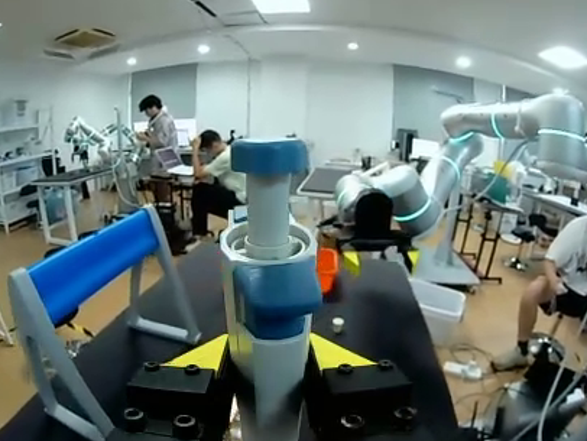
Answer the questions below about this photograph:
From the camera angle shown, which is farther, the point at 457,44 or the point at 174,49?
the point at 174,49

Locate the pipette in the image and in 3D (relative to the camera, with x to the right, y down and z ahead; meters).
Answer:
(269, 333), at (-0.006, 0.028, 0.073)

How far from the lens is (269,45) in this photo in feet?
13.983

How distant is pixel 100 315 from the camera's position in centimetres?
169.3

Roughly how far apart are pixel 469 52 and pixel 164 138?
4217 mm

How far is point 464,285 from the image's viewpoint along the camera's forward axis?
2321 millimetres

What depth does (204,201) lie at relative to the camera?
8.963 feet

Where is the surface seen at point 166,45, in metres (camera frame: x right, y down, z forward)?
(-1.840, -2.652, 3.786)

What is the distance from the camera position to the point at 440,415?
0.385 m

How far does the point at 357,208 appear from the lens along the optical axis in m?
0.528

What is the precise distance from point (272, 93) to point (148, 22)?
2.616 m

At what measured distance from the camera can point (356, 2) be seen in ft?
8.719

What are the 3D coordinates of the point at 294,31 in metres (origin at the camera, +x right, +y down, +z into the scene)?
(0.059, -2.521, 3.538)

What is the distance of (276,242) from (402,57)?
5.369m

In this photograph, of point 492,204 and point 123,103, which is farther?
point 123,103

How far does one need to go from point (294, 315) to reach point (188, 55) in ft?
18.739

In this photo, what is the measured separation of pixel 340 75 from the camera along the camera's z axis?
197.26 inches

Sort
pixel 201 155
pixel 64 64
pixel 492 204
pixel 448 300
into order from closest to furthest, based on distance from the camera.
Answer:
pixel 448 300
pixel 492 204
pixel 201 155
pixel 64 64
